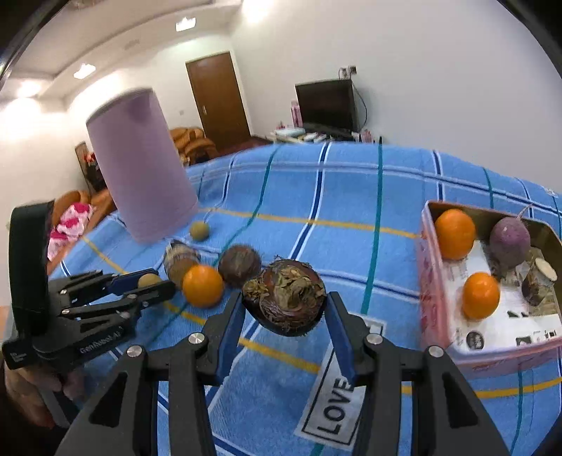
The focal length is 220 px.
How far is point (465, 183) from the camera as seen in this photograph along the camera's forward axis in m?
0.186

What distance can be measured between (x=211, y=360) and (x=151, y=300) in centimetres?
11.9

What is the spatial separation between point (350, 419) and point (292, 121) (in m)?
2.873

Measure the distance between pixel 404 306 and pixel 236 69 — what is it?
467.5 cm

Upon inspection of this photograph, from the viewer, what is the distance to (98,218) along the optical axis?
5.983 ft

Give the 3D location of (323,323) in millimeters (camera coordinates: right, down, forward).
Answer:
(29, 60, 149)

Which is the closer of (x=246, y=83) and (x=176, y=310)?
(x=176, y=310)

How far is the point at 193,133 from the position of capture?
3122 millimetres

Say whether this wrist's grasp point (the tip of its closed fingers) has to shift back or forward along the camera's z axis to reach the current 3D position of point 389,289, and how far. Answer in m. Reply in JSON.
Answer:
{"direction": "forward", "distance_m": 0.031}

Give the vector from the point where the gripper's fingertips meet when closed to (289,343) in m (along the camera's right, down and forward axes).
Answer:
(0.003, 0.036, 0.012)

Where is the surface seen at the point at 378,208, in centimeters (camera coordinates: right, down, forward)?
(10.9, -3.8, 23.0)

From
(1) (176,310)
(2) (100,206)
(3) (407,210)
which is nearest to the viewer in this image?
(1) (176,310)

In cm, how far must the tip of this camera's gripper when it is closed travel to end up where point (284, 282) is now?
2.7

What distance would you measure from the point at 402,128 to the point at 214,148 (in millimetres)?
2672

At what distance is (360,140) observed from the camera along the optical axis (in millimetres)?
1317

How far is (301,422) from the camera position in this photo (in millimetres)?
95

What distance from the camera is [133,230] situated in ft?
0.936

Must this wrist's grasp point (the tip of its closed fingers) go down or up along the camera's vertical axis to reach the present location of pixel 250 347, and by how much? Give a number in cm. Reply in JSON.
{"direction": "down", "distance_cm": 4.0}

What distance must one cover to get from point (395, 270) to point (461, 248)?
0.223 ft

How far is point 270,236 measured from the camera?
0.244m

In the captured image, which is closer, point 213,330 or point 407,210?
point 213,330

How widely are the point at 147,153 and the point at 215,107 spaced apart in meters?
4.230

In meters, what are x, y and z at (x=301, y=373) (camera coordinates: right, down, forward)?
(0.012, 0.086, 0.121)

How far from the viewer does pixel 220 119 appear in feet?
11.892

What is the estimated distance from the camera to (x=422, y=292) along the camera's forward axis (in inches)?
5.65

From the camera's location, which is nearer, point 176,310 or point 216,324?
point 216,324

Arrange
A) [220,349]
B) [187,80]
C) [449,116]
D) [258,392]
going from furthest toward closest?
[187,80] > [449,116] > [258,392] > [220,349]
